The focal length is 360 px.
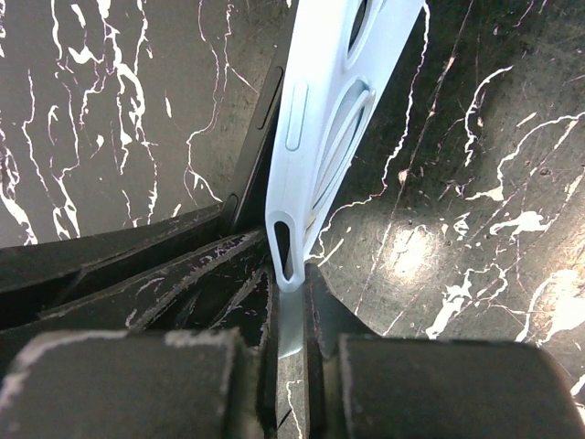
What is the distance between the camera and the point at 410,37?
0.466 ft

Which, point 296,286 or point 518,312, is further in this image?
point 518,312

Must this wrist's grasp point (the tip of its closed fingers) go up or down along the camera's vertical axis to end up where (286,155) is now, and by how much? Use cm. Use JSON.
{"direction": "up", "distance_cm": 3.8}

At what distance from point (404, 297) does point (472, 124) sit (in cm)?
9.1

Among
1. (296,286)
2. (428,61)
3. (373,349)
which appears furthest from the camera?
(428,61)

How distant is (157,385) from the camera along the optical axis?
0.105ft

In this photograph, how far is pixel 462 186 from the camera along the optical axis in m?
0.156

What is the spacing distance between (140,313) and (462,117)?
0.453 feet

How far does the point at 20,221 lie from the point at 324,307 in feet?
0.965

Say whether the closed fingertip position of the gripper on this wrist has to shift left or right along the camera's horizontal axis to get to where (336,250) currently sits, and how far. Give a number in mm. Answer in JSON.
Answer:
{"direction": "right", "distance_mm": 23}

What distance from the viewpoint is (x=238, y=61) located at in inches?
6.71

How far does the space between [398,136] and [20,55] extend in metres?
0.230

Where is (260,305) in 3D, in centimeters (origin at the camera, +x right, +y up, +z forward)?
(-1.0, -2.2, 9.6)

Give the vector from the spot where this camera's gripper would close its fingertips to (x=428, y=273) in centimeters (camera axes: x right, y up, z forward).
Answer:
(6.7, -0.5, 2.8)

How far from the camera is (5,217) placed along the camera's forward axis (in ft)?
0.939

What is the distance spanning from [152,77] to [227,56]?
0.048 meters

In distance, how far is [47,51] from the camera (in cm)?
20.8

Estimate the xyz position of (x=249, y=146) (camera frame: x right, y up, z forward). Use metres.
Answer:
(-0.014, 0.023, 0.108)

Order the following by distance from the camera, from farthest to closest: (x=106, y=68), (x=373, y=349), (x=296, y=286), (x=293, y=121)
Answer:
(x=106, y=68) > (x=296, y=286) > (x=293, y=121) > (x=373, y=349)

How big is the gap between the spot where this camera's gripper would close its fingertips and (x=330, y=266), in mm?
51

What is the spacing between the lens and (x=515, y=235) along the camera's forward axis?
15.6 centimetres

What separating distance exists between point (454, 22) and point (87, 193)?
0.236m

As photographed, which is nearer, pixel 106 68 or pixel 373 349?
pixel 373 349

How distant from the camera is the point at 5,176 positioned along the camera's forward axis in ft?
0.873

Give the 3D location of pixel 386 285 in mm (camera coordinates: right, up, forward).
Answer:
(47, -33, 188)

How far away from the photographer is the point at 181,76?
0.184 meters

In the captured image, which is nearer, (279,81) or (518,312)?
(279,81)
